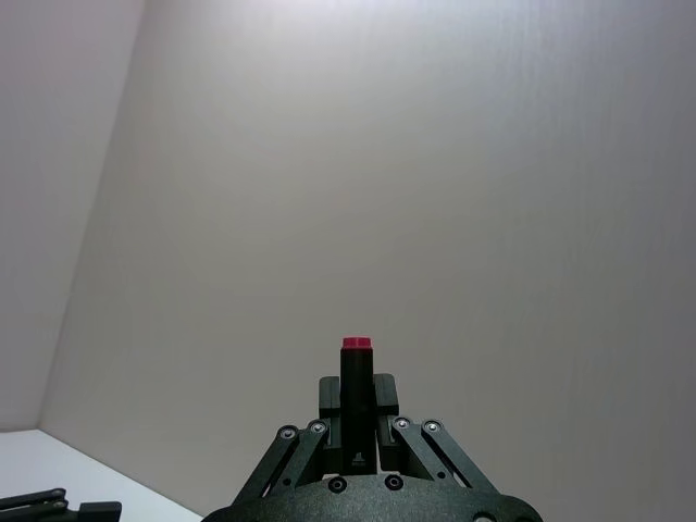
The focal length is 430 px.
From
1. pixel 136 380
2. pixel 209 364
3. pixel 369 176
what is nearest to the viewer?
pixel 369 176

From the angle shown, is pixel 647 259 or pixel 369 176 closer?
pixel 647 259

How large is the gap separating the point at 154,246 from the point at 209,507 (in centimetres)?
41.3

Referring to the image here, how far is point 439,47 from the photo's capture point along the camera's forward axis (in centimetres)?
52.4

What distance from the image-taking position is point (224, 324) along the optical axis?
607 millimetres

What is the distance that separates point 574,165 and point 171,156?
2.092 ft

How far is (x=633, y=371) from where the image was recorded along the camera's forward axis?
359 millimetres

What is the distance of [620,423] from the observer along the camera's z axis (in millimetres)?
356

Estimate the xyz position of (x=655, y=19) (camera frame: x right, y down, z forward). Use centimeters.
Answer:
(29.8, -23.3, 40.9)

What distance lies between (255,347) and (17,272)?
19.21 inches

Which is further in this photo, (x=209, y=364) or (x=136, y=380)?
(x=136, y=380)

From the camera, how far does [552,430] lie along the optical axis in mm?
381

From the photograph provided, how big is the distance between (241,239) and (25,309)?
1.493 ft

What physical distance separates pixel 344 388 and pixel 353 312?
0.361 meters

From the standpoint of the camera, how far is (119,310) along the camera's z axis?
74.0 cm

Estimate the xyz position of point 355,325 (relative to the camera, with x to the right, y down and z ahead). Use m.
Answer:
(0.012, 0.076, 0.506)

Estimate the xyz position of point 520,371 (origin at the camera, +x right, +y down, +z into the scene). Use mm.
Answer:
(166, 105, 405)

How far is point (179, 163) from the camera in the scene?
29.01 inches

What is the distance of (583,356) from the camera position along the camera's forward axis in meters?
0.381

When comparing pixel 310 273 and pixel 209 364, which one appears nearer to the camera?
pixel 310 273

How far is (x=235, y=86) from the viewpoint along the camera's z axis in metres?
0.703

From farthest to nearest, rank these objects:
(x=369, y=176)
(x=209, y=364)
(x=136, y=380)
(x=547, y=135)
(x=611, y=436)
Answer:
1. (x=136, y=380)
2. (x=209, y=364)
3. (x=369, y=176)
4. (x=547, y=135)
5. (x=611, y=436)

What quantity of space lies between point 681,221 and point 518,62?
23.4 centimetres
